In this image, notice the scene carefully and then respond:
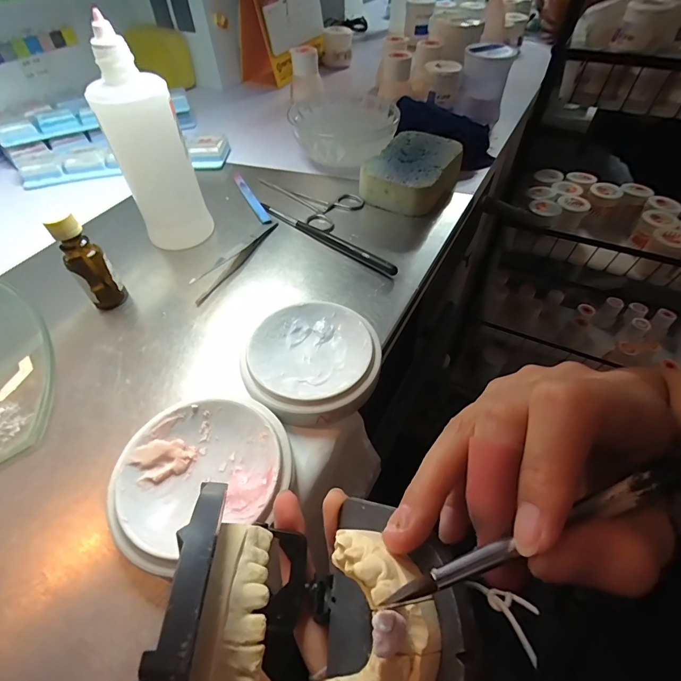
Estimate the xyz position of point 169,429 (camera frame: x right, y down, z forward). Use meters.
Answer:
(-0.096, 0.050, 0.215)

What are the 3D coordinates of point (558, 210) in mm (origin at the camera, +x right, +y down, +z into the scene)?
(396, -237, 694)

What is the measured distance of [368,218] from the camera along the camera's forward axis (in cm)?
38.9

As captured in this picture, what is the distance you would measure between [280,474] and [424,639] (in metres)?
0.10

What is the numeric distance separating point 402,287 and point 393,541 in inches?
9.01

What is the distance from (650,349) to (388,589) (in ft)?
3.11

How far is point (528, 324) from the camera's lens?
928 millimetres

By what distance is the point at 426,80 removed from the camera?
1.777ft

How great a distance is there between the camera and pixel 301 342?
0.863 feet

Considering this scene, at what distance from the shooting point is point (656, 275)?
0.65 metres

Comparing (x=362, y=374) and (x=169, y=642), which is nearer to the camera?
(x=169, y=642)

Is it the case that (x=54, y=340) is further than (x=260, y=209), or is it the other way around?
(x=260, y=209)

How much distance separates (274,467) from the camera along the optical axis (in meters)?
0.20

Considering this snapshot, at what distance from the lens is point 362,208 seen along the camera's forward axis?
0.39 metres

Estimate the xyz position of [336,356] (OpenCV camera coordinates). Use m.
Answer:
(-0.003, 0.011, 0.254)

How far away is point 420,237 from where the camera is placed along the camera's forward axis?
1.211ft

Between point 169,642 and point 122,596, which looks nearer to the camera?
point 169,642

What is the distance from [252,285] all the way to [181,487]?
171 millimetres

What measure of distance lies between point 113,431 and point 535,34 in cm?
106.7

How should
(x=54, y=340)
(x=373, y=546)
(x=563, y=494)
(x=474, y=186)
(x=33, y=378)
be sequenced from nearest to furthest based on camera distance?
(x=563, y=494)
(x=373, y=546)
(x=33, y=378)
(x=54, y=340)
(x=474, y=186)

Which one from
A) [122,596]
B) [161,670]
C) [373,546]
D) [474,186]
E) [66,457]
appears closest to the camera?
[161,670]

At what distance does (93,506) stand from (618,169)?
1.23 meters

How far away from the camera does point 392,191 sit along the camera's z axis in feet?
1.22
